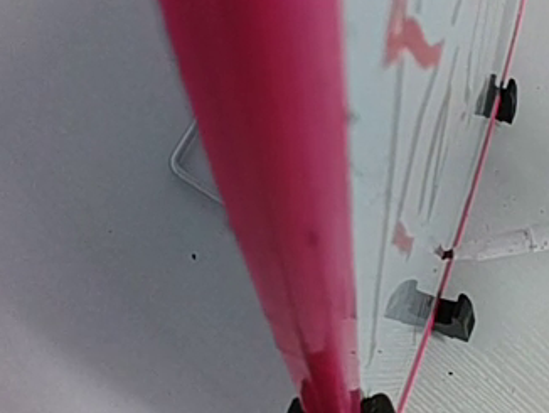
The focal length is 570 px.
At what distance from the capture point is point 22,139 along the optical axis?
268 mm

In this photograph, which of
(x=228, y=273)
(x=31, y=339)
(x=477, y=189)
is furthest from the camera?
(x=477, y=189)

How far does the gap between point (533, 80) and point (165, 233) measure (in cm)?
29.0

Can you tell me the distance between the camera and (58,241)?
0.254 metres

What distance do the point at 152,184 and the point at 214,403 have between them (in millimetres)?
108

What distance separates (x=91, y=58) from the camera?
29.7cm

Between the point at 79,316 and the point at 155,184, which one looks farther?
the point at 155,184

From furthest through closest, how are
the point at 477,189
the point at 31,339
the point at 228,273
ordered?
the point at 477,189, the point at 228,273, the point at 31,339

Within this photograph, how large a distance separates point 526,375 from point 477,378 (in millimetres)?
33

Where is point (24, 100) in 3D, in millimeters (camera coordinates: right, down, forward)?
(-131, -51, 276)

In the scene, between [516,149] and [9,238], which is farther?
[516,149]

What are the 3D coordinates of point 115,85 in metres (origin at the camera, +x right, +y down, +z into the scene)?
(-0.086, -0.063, 0.295)

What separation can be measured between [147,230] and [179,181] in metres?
0.031

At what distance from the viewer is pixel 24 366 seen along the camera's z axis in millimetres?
228

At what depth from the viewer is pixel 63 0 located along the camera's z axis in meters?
0.306

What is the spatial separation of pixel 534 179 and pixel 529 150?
2.2 centimetres

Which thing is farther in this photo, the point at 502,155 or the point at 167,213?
the point at 502,155

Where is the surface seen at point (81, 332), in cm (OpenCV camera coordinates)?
(-8.5, 5.7, 24.2)

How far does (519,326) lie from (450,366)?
0.175ft

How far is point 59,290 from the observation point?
0.246m

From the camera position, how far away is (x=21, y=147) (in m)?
0.266

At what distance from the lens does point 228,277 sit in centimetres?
27.1

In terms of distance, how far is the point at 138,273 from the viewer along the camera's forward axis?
26.0cm
